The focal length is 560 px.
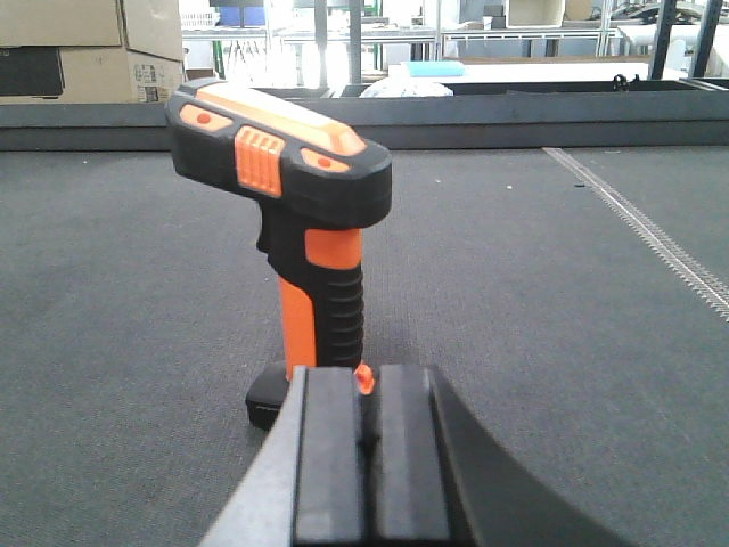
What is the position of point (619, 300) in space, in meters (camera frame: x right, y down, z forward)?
(0.209, 0.036, 0.455)

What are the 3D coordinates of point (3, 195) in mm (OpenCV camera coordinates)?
(-475, -80, 745)

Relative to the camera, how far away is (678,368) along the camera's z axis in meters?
0.370

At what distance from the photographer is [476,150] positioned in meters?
0.905

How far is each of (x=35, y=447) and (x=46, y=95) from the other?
82.3cm

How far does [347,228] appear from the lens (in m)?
0.256

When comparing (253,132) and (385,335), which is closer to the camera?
(253,132)

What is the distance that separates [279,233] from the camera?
0.272 m

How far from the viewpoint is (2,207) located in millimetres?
703

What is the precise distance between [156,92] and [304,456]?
1.087m

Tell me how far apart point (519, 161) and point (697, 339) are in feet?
1.572

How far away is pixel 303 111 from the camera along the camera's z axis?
27.3 cm

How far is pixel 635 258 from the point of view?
0.526 metres

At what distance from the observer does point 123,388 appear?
36.1cm

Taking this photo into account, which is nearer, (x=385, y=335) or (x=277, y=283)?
(x=385, y=335)

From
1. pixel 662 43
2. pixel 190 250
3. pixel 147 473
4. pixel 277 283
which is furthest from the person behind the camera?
pixel 662 43

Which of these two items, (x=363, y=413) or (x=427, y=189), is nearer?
(x=363, y=413)

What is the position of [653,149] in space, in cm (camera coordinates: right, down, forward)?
(45.3, -16.5, 87.2)

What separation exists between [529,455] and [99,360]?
28.8 centimetres

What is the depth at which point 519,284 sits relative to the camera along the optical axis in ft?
1.588

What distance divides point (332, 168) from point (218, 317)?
0.782 ft

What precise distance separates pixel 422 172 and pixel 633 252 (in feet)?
1.106

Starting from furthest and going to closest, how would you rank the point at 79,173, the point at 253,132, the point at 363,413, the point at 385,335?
the point at 79,173 → the point at 385,335 → the point at 253,132 → the point at 363,413
